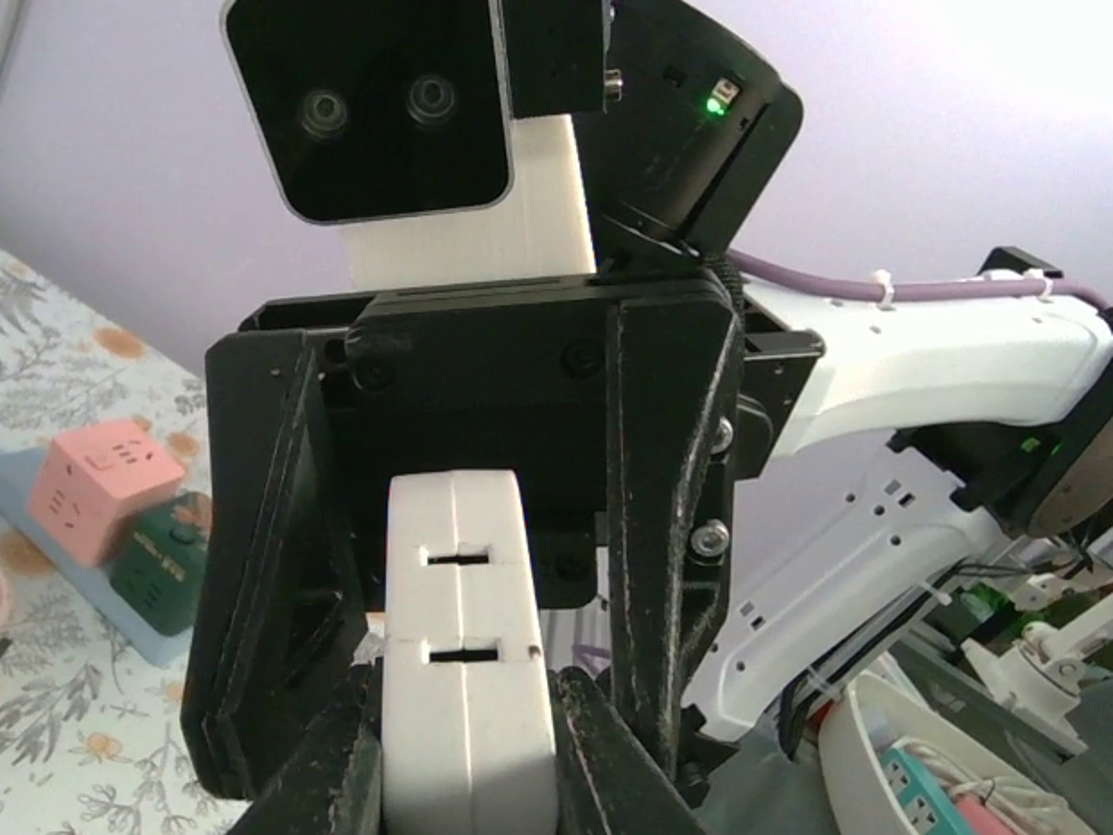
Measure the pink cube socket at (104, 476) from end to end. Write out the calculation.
Physical size: about 8.0 cm
Edge pixels: (49, 532), (146, 435)
Apparent size = sqrt((146 - 49)^2 + (532 - 435)^2) = 137 px
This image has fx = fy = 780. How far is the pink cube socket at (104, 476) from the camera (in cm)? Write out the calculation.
Distance = focal length * physical size / apparent size = 780 * 8.0 / 137 = 45.5 cm
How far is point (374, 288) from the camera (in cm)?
16.2
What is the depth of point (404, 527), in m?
0.09
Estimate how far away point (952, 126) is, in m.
0.62
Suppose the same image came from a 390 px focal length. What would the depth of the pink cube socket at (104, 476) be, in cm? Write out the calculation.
Distance = focal length * physical size / apparent size = 390 * 8.0 / 137 = 22.8 cm
